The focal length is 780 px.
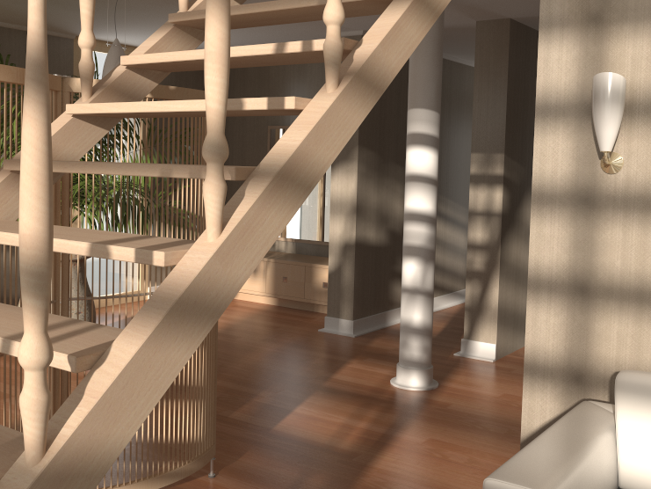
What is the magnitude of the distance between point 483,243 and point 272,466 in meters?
2.65

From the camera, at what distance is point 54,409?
2760mm

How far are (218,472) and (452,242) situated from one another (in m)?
4.68

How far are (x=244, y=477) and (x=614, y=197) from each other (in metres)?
1.92

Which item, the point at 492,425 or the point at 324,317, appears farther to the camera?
the point at 324,317

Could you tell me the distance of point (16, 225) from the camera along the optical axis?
6.59ft

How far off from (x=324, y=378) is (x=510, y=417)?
3.99 feet

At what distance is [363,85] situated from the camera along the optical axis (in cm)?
196

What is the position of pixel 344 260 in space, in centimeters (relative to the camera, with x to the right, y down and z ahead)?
(15, 13, 625)

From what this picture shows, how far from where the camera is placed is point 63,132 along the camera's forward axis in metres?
2.32

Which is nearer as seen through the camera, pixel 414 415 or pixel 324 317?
pixel 414 415

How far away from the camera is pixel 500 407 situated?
453cm

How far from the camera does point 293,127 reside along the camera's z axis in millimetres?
1826

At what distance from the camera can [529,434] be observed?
123 inches

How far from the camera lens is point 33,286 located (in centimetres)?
123

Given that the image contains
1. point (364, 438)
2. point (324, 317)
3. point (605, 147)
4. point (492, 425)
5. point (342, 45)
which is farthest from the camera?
point (324, 317)

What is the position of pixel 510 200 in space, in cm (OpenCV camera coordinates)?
(133, -32, 561)

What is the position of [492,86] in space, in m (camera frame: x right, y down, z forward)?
(1.17, -1.11, 5.46)

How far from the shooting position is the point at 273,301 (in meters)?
7.46

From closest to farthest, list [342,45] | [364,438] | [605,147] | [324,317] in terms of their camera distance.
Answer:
[342,45]
[605,147]
[364,438]
[324,317]

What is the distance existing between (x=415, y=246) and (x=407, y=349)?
641 mm

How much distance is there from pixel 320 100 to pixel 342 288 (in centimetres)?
447

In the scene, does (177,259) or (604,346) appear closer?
(177,259)
